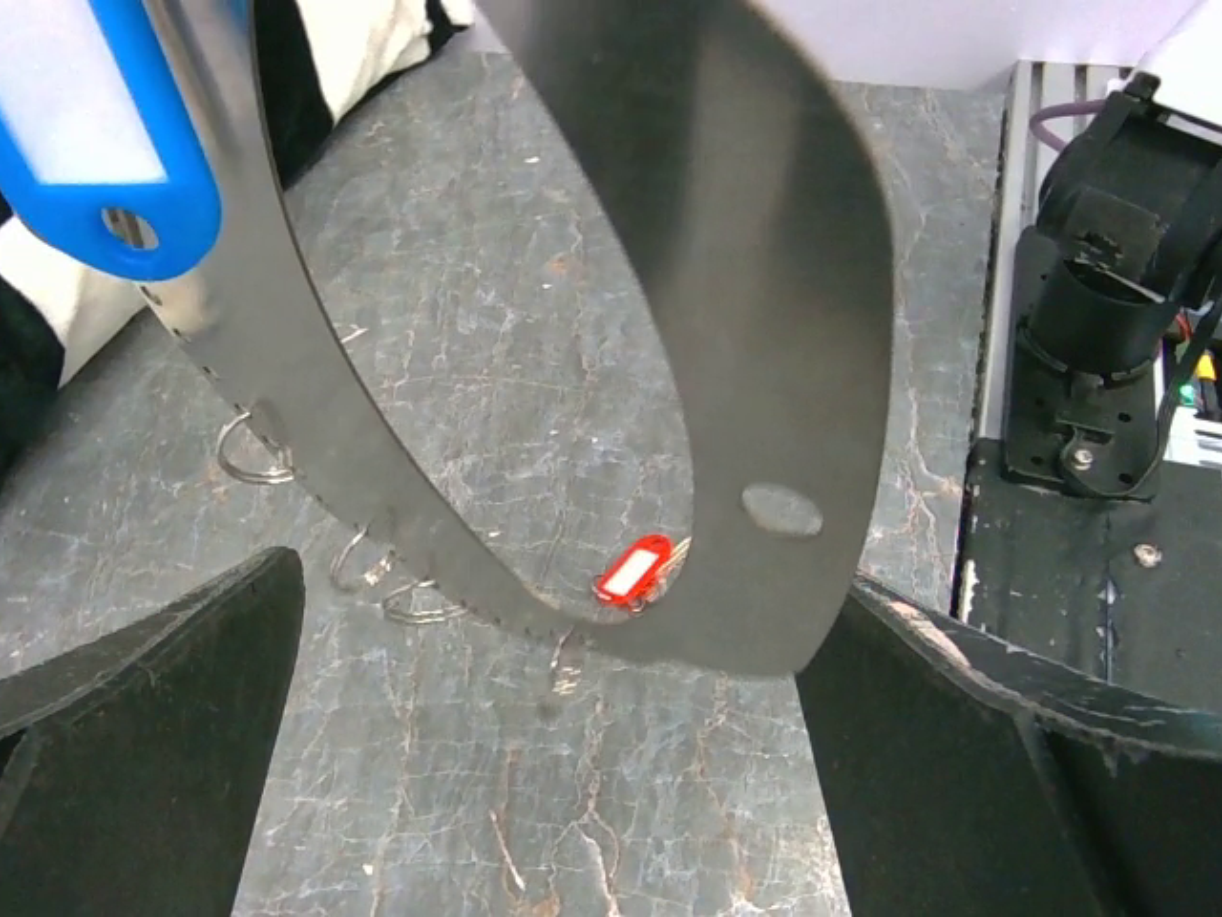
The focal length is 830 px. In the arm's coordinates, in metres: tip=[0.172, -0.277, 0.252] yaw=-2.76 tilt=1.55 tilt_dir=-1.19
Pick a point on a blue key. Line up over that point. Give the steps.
Blue key: pixel (67, 113)
Where the gripper would land: (625, 865)
Error right in the picture ~ -0.034 m
Error up in the picture ~ 0.002 m
Picture right, in the arm's axes = (cos(yaw), sin(yaw)) = (cos(-2.76), sin(-2.76)) = (-0.928, -0.372)
Picture up, in the arm's axes = (-sin(yaw), cos(yaw)) = (0.372, -0.928)
Move = error right * picture right + error up * picture up = -0.034 * (-0.928, -0.372) + 0.002 * (0.372, -0.928) = (0.032, 0.011) m
New position = tip + move = (0.172, -0.277) + (0.032, 0.011) = (0.204, -0.266) m
Length of the move = sqrt(0.032**2 + 0.011**2) = 0.034 m
Lined up to begin with (within 0.02 m)? 0.034 >= 0.02, so no
